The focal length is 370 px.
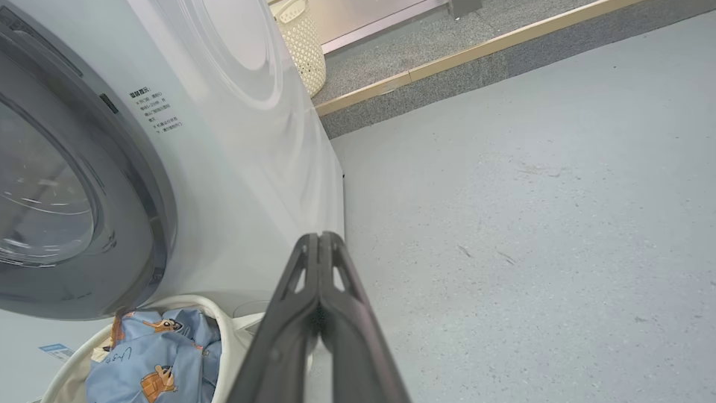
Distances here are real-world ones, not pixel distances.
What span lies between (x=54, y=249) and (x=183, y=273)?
0.624 ft

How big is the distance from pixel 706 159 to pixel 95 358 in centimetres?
103.9

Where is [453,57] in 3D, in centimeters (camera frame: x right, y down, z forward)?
(26.0, -39.5, 103.0)

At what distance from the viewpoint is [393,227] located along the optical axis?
799 mm

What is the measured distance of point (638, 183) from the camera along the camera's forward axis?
0.68 m

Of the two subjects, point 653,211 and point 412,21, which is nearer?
point 653,211

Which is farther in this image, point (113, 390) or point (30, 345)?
point (30, 345)

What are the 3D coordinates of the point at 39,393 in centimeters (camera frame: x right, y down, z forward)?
(-72.7, 44.4, 76.1)

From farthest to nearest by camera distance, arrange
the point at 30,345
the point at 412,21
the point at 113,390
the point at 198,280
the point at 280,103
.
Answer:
the point at 412,21 → the point at 30,345 → the point at 280,103 → the point at 198,280 → the point at 113,390

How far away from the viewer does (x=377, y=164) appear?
98.8 cm

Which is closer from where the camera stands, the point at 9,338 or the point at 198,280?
the point at 198,280

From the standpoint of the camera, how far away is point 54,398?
0.48 meters

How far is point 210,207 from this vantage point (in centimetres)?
43.5

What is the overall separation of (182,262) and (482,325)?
1.488 feet

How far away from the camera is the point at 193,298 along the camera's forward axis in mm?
507

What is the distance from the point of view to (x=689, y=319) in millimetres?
502

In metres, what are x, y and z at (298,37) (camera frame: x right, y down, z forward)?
(-0.164, -0.450, 0.986)

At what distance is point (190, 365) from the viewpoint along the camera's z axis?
439mm

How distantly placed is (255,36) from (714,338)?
29.36 inches

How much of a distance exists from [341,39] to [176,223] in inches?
41.33

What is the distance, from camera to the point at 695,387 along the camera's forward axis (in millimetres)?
447

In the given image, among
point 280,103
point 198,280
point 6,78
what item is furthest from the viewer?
point 280,103

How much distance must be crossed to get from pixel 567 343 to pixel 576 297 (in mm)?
78
